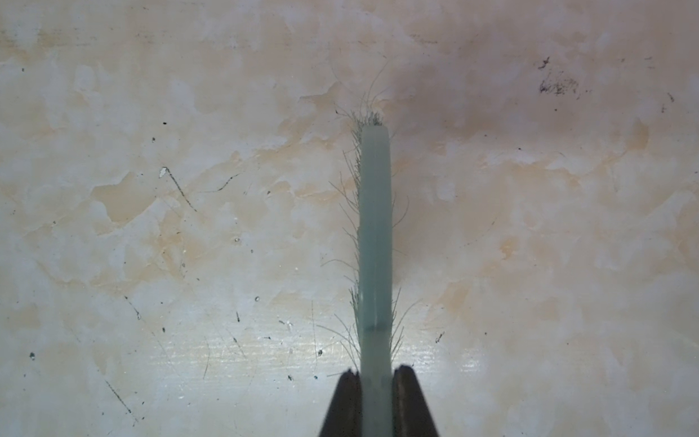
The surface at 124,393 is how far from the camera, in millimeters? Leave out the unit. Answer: 281
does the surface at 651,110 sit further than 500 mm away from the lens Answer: No.
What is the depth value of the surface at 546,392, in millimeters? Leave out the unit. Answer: 262
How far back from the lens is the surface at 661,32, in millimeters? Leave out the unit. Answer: 229
